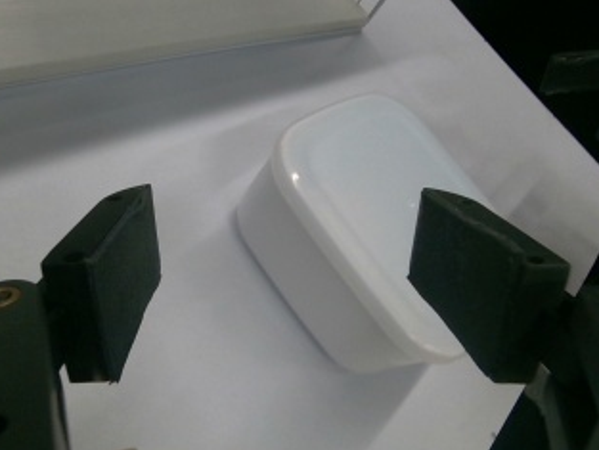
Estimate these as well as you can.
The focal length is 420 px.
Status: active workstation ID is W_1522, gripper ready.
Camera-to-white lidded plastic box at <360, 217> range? 18.2 centimetres
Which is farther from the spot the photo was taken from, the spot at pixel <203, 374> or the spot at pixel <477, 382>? The spot at pixel <477, 382>
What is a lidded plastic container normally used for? It is normally used for storing food or other small items.
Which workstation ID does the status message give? The workstation ID is W_1522.
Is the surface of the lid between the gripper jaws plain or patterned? The lid is plain and smooth, with no pattern on it.
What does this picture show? A white lidded plastic container sits on a white surface, with the two dark jaws of a gripper in front of it and a pale flat-sided object at the top left.
